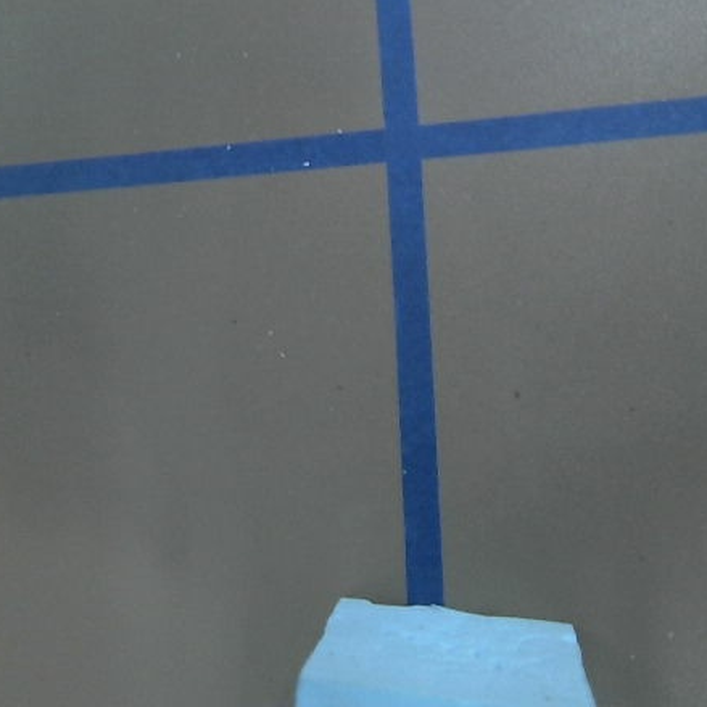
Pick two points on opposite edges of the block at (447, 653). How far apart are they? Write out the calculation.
Physical span ≈ 6.3 cm
Edge pixels: (313, 653), (580, 653)
Apparent span = 580 − 313 = 267 px
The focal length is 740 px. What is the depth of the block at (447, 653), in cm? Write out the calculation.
Distance = focal length × physical span ÷ apparent span = 740 × 6.3 ÷ 267 = 17.5 cm
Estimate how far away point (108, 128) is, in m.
0.229
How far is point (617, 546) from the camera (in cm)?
19.7
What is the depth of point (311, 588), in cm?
20.8
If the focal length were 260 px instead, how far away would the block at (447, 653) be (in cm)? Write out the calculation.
Distance = focal length × physical span ÷ apparent span = 260 × 6.3 ÷ 267 = 6.1 cm
